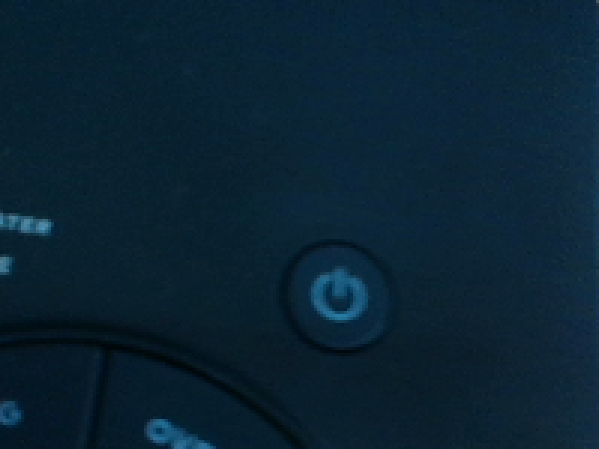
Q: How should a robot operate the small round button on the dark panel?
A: It should press gently and straight in at the center of the button, then release it.
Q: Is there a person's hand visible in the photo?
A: No, there is no hand in view.
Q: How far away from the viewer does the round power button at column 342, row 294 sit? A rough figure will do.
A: 10 cm
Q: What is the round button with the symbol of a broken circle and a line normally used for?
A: It is normally used to turn a device on or off.
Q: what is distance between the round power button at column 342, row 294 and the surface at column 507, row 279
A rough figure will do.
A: 2 cm
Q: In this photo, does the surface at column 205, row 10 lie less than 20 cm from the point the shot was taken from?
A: Yes
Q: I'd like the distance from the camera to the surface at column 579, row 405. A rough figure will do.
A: 10 cm
